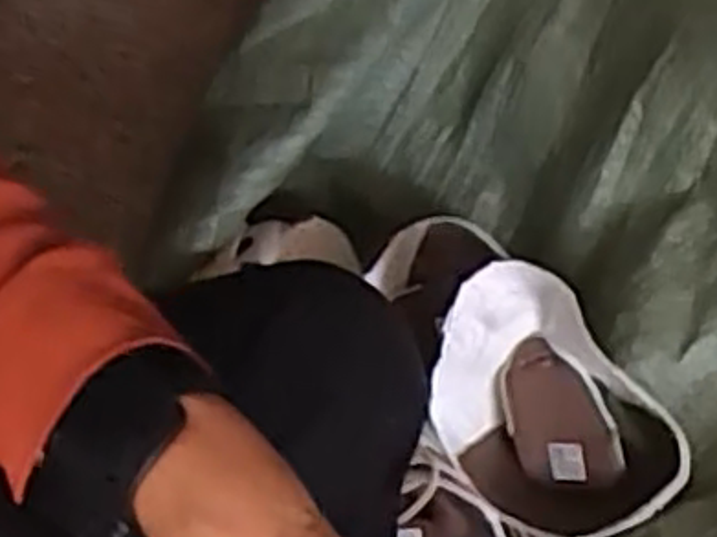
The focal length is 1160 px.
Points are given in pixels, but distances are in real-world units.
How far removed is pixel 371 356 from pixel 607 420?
0.29 m

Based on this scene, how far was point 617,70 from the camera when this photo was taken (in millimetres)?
867

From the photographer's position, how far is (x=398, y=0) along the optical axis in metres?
0.83

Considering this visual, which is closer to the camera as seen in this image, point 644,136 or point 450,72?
point 644,136

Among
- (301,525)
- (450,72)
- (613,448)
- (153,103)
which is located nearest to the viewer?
(301,525)

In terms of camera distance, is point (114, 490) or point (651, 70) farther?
point (651, 70)

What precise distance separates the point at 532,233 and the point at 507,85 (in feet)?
0.39

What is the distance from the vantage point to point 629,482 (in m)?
0.79

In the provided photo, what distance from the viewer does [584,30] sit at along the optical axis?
2.857 feet

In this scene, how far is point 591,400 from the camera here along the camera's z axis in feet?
2.57

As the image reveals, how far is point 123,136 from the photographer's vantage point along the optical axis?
101.7 cm

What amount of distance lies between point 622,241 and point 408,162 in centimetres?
20.3

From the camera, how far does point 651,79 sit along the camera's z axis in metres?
0.81

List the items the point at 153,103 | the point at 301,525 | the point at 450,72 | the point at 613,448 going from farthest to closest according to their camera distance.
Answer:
the point at 153,103 > the point at 450,72 > the point at 613,448 > the point at 301,525

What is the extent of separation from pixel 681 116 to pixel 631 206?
75mm

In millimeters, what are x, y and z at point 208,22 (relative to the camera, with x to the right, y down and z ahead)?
(-145, -237, 1120)

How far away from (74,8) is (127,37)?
69 mm

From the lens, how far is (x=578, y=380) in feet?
2.56

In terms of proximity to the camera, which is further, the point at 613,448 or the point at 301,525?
the point at 613,448

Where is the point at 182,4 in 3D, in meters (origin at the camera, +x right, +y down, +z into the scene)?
(-0.174, -0.261, 1.148)

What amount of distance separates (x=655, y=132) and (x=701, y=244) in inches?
3.43

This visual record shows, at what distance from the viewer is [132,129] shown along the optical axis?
1018 millimetres

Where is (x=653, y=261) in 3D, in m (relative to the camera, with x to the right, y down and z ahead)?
(0.209, -0.005, 0.816)
